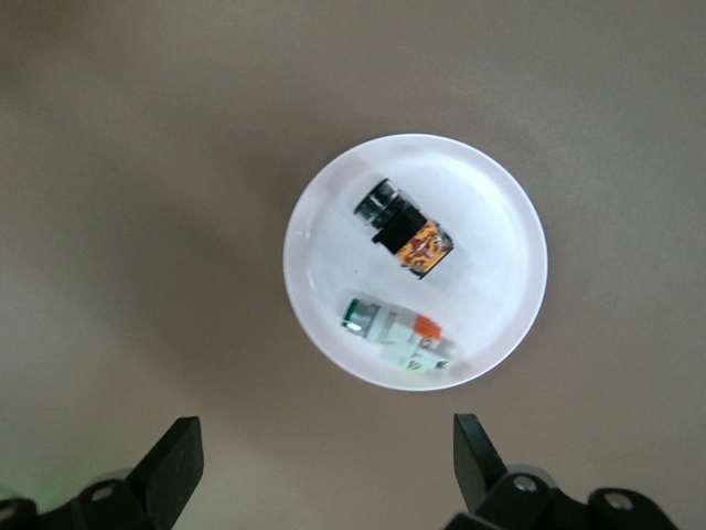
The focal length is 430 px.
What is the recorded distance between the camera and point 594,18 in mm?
263

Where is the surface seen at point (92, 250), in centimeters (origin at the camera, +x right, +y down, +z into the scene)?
(-23.7, -1.5, 38.1)

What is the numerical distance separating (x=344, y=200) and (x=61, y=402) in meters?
0.362

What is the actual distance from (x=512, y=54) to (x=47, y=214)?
1.335ft

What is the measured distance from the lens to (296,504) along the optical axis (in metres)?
0.387

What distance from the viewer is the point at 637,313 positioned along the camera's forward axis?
29.1cm

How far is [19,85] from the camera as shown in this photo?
14.29 inches

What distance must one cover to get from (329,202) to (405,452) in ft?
0.698

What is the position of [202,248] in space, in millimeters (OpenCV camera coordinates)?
(-128, -15, 356)

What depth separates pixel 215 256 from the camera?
0.354 metres

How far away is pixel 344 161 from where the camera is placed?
301mm

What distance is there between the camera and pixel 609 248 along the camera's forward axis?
287 mm

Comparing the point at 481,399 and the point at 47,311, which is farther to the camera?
the point at 47,311

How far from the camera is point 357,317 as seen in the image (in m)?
0.304

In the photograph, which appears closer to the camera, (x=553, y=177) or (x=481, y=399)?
(x=553, y=177)

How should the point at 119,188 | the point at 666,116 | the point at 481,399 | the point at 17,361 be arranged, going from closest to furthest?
the point at 666,116 → the point at 481,399 → the point at 119,188 → the point at 17,361

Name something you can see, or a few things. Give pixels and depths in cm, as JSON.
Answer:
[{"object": "plate", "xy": [509, 199], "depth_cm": 28.7}]

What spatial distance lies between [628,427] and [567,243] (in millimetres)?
144
